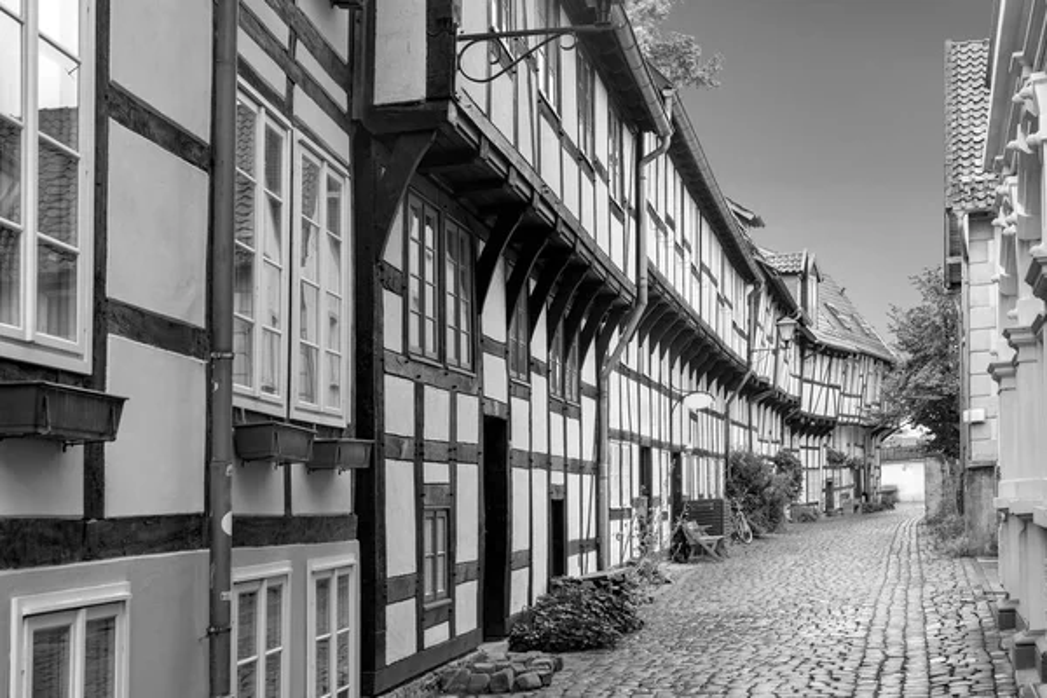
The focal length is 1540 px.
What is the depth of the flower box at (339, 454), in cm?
875.8
